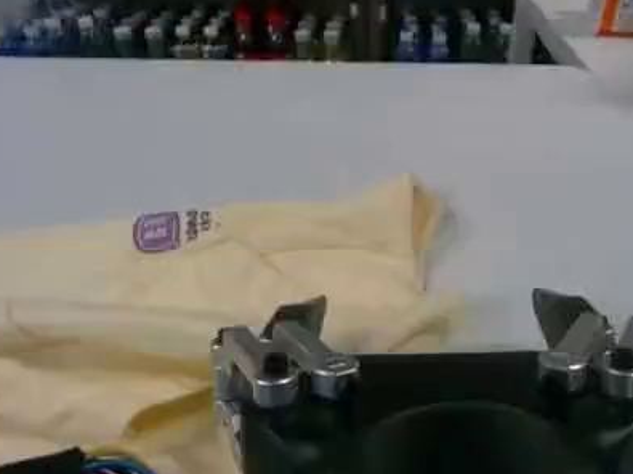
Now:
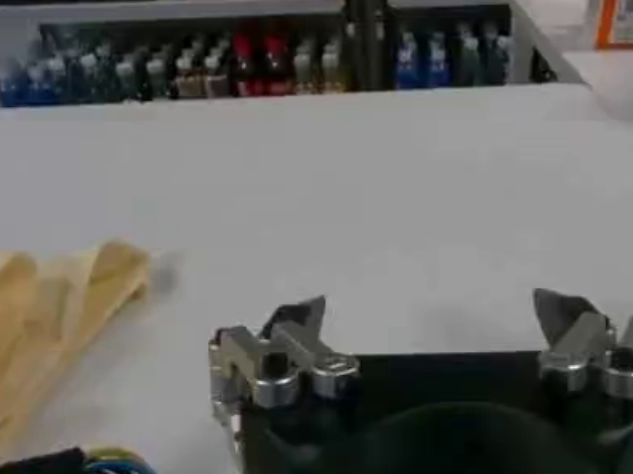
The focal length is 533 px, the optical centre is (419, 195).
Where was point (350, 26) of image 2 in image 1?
[353, 5]
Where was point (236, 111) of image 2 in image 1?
[234, 72]
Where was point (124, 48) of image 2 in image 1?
[122, 12]
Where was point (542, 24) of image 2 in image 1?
[545, 9]
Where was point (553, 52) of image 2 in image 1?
[555, 37]
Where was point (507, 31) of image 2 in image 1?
[509, 17]
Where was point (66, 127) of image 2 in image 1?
[61, 78]
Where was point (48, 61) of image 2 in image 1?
[44, 20]
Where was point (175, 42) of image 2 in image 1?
[175, 9]
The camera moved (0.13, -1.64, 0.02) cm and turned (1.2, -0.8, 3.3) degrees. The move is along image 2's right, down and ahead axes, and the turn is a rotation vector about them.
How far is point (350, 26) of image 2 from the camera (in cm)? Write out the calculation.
Match in image 1: (353, 5)
Lens distortion: small
Corrected for the turn = (353, 5) rotated by (-1.2, 0.8, -3.3) degrees = (351, 22)
Shift in y = 22 - 26 = -4 px, too small to triangulate
Depth: about 121.2 cm
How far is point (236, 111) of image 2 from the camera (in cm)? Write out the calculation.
Match in image 1: (234, 72)
Lens distortion: small
Corrected for the turn = (234, 72) rotated by (-1.2, 0.8, -3.3) degrees = (237, 95)
Shift in y = 95 - 111 = -16 px
Pixels from centre = 95 - 195 = -100 px
Depth = (focal length * move down - pixels from centre * move ahead) / shift = (533 * (-1.64) - (-100) * 0.02) / (-16) = (-874.12 - (-2)) / (-16) = -872.12 / (-16) = 54.5 cm
